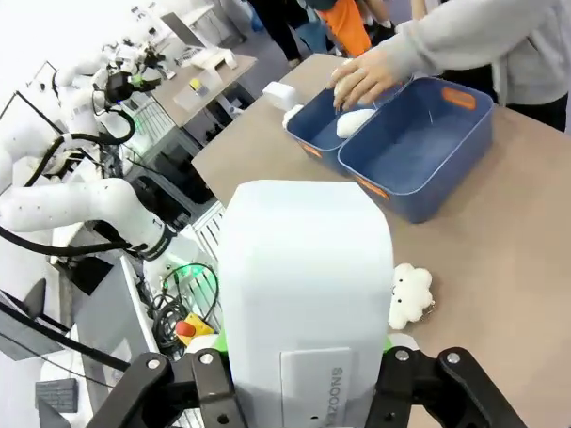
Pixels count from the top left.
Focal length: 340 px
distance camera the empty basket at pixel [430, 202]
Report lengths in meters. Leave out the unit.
0.529

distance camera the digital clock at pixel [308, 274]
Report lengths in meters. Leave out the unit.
0.088

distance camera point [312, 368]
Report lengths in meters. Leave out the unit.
0.096

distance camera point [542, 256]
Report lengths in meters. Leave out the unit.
0.415

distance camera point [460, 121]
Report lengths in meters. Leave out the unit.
0.631

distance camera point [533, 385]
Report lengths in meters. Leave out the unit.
0.325

